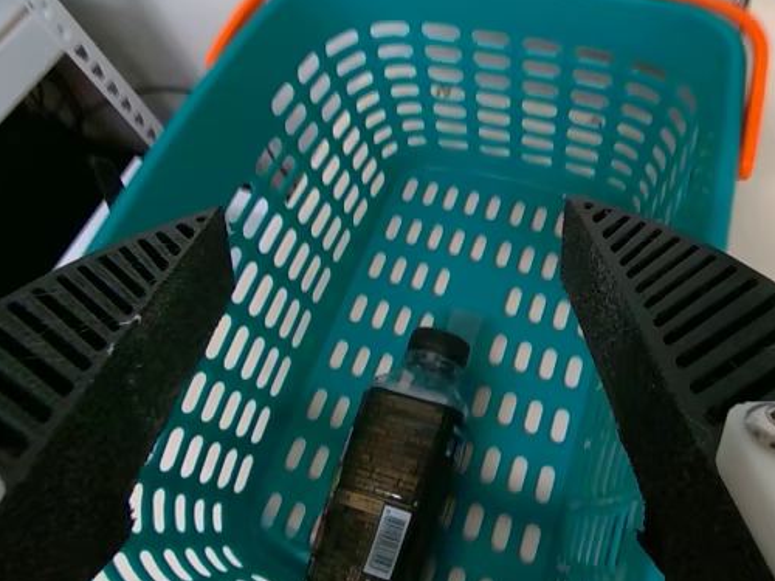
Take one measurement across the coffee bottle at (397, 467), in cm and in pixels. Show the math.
True size ≈ 6.1 cm
Opposite edges: (348, 451), (449, 485)
Apparent size = √((449 - 348)² + (485 - 451)²) = 107 px
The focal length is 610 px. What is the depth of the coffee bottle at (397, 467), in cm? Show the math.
Depth = focal length × true size / apparent size = 610 × 6.1 / 107 = 34.8 cm
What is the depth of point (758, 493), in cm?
6.4
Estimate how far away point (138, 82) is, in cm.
92.2
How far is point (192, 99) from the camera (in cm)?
29.0
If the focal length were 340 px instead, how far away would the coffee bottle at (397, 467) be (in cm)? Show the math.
Depth = focal length × true size / apparent size = 340 × 6.1 / 107 = 19.4 cm
